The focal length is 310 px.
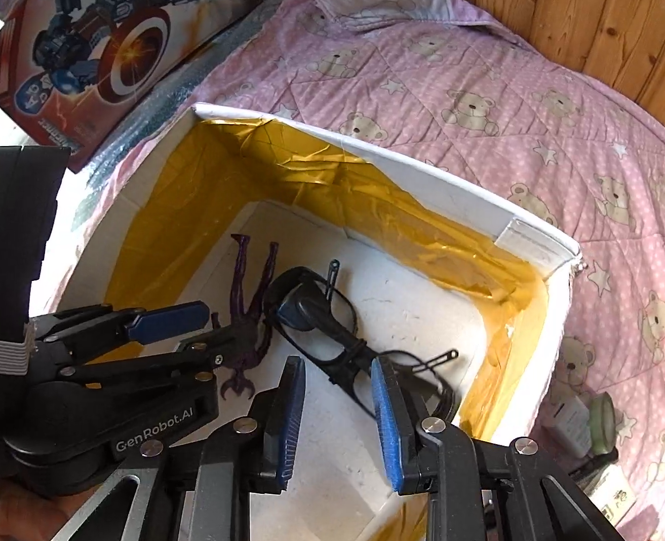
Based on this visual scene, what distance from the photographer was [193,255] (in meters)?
0.23

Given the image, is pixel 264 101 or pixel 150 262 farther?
pixel 264 101

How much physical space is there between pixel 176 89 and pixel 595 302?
561 millimetres

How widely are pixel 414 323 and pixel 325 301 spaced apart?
6.5 centimetres

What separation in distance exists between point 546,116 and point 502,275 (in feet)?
0.83

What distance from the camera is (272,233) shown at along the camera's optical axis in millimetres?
251

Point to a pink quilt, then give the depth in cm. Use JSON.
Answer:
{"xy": [566, 116], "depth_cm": 25.1}

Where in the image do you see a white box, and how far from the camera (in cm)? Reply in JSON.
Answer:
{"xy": [536, 240], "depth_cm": 10.5}

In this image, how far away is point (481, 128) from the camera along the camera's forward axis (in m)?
0.26

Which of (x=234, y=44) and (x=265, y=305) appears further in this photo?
(x=234, y=44)

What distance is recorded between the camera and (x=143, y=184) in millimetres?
164

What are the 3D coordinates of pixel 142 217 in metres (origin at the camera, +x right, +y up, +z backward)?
(-0.124, 0.036, -0.175)

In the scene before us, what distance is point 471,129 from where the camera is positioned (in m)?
0.26

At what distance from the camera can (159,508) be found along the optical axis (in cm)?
4.8

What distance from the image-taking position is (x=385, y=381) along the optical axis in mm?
103

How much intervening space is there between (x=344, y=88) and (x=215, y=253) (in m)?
0.23

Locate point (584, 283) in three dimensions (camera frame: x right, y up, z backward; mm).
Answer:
(210, -8, -197)

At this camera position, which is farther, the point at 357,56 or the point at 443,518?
the point at 357,56

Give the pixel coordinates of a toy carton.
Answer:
(100,46)

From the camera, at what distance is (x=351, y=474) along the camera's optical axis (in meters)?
0.19
